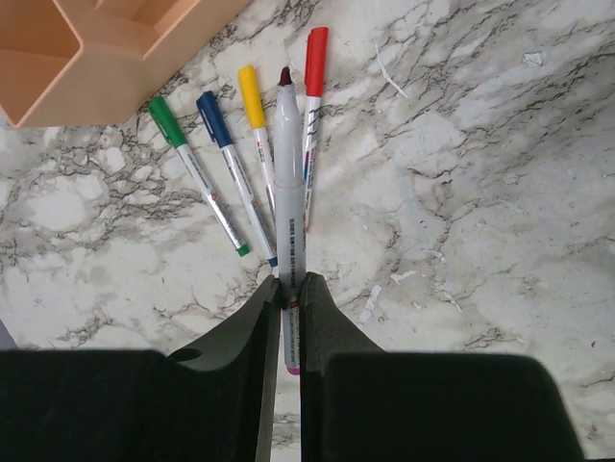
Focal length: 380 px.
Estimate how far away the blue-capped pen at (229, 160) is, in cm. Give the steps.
Real size ≈ 13.9 cm
Endpoints: (202, 94), (273, 267)
Size in the image = √((273 − 202)² + (267 − 94)²) = 187 px
Depth = focal length × real size ÷ size in the image = 380 × 13.9 ÷ 187 = 28.2 cm
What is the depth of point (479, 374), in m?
0.03
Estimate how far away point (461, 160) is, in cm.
24.0
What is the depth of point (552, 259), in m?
0.24
